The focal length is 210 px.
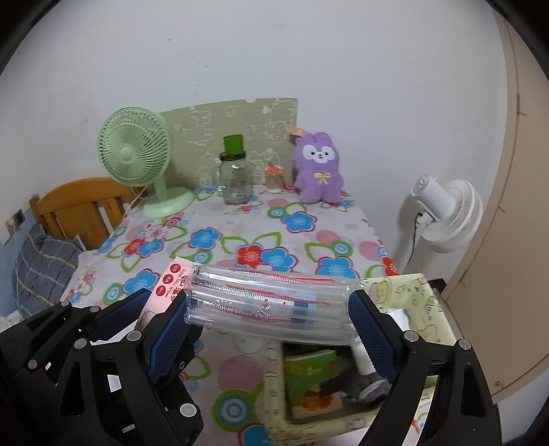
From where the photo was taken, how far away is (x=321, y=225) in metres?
0.484

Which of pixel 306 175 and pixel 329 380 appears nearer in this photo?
pixel 329 380

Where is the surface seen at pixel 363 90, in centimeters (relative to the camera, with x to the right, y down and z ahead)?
(28.1, -44.9, 49.9)

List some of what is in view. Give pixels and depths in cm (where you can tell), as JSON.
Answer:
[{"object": "yellow bin", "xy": [417, 309], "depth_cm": 20.8}, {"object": "clear pencil pouch", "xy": [271, 304]}]

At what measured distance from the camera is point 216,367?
22.9 centimetres

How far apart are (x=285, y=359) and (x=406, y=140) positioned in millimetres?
761

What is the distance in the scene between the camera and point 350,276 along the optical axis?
351 millimetres

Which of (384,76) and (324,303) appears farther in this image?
(384,76)

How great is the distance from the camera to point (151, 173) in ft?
1.483

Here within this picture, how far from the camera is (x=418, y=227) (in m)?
0.615

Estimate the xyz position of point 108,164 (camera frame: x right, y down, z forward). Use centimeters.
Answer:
(-42.3, -18.1, 39.9)

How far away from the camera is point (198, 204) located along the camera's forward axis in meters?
0.591

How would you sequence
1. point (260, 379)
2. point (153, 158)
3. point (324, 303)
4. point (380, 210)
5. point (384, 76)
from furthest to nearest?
point (380, 210) → point (384, 76) → point (153, 158) → point (260, 379) → point (324, 303)

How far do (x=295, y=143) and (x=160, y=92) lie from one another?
0.473 meters

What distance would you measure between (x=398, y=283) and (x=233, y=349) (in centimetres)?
22.8

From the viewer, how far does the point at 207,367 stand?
22.8 cm

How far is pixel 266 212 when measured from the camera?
1.753 feet

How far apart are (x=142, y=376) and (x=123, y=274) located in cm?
41.7
